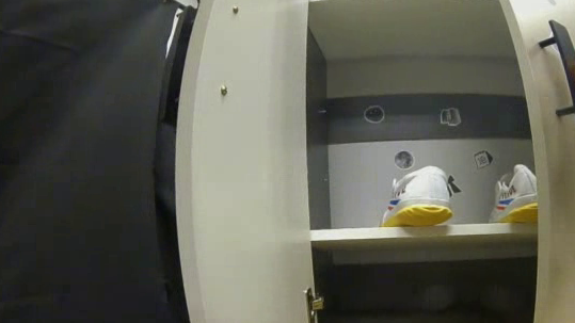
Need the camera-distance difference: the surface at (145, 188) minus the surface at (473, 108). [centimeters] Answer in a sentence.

The difference in camera distance, the surface at (145, 188) minus the surface at (473, 108), is 22.7 centimeters.

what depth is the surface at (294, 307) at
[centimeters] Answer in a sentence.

From the viewpoint of this photo, the surface at (294, 307) is 32.8 centimeters away.

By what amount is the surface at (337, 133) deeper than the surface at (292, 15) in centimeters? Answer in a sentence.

The surface at (337, 133) is farther from the camera than the surface at (292, 15) by 27.3 centimeters.

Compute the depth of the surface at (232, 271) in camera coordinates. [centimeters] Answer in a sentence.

From the lens, the surface at (232, 271) is about 22.4 centimeters away.

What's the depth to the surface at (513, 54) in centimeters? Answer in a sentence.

From where the picture was taken, the surface at (513, 54) is about 57.4 centimeters away.

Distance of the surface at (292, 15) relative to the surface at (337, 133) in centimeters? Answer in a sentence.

The vector from the surface at (337, 133) to the surface at (292, 15) has a length of 33.0 centimeters.

